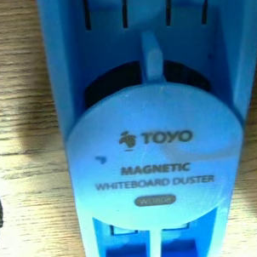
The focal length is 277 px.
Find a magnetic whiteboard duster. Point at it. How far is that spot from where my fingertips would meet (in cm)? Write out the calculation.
Where the fingertips would meet: pixel (137, 202), depth ≈ 9.5 cm
Magnetic whiteboard duster: pixel (156, 146), depth ≈ 7.8 cm
Ahead = object depth − fingertip depth = 7.8 − 9.5 = -1.7 cm
Right of the fingertips ≈ 0.6 cm
Down from the fingertips ≈ -2.2 cm
Distance = √(ahead² + right² + down²) = √((-1.7)² + 0.6² + (-2.2)²) = 2.8 cm
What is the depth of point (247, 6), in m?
0.07
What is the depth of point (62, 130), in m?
0.08
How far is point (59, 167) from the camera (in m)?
0.11
